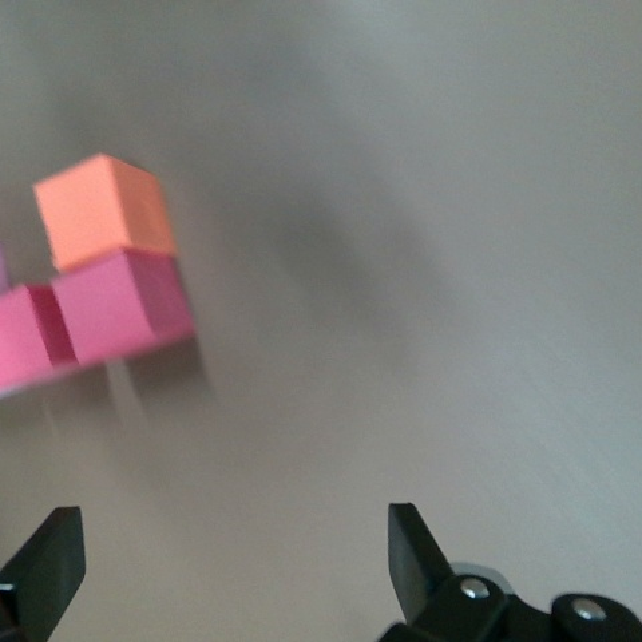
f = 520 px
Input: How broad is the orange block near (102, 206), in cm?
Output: ~8.2 centimetres
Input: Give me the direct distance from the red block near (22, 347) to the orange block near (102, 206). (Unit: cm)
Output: ~11.2 centimetres
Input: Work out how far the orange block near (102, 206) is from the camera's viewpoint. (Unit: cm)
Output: ~32.3 centimetres
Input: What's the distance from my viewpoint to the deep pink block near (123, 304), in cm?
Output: ~32.1 centimetres
